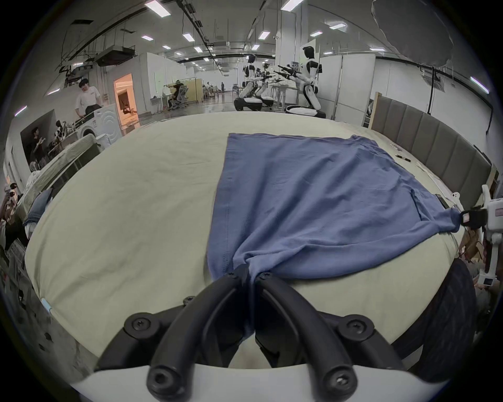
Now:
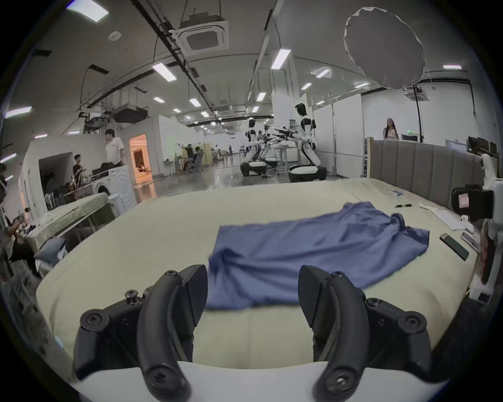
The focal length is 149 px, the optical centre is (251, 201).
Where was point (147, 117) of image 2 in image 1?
[134, 56]
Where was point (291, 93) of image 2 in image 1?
[298, 37]
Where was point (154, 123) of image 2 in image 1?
[142, 61]
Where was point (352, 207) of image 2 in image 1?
[360, 139]
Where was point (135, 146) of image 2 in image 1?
[120, 88]
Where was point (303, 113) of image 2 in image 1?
[310, 56]
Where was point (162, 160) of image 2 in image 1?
[149, 98]
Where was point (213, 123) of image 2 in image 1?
[206, 59]
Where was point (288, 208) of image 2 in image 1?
[296, 129]
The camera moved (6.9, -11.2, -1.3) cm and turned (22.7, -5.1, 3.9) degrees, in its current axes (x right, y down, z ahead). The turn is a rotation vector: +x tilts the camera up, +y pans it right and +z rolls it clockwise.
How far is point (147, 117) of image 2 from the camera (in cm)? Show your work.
Same point in image 1: (134, 56)
Lens distortion: too large to triangulate
Depth by eye ≈ 523.2 cm
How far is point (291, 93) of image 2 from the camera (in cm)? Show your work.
Same point in image 1: (298, 37)
Lens distortion: too large to triangulate
Depth by eye ≈ 496.2 cm
